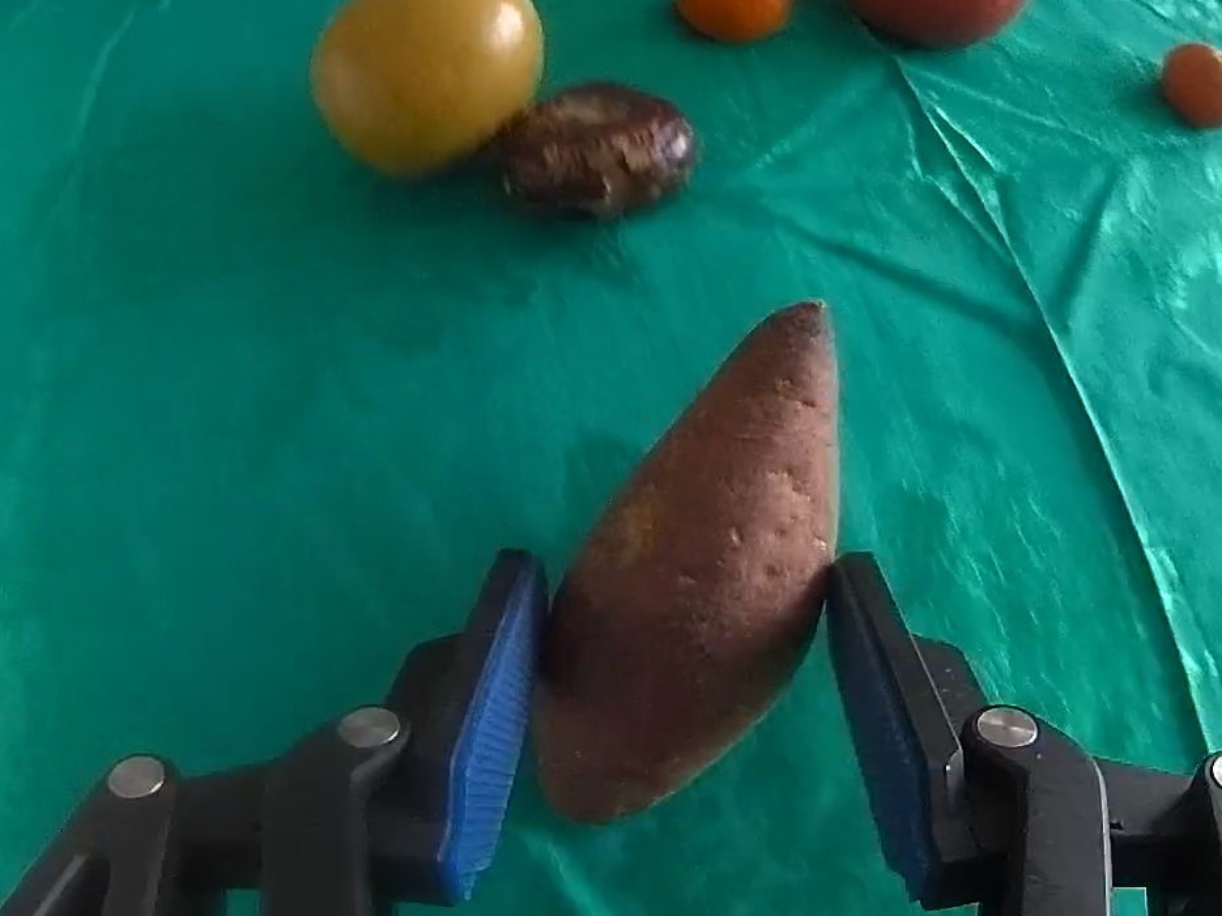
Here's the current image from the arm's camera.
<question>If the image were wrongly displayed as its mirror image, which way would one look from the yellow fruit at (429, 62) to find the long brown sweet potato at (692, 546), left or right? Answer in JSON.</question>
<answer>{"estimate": "left"}</answer>
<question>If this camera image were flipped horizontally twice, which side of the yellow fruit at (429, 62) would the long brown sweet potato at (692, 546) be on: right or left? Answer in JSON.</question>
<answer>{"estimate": "right"}</answer>
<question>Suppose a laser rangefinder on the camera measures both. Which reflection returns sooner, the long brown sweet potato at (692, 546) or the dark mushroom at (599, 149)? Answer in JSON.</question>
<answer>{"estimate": "the long brown sweet potato"}</answer>
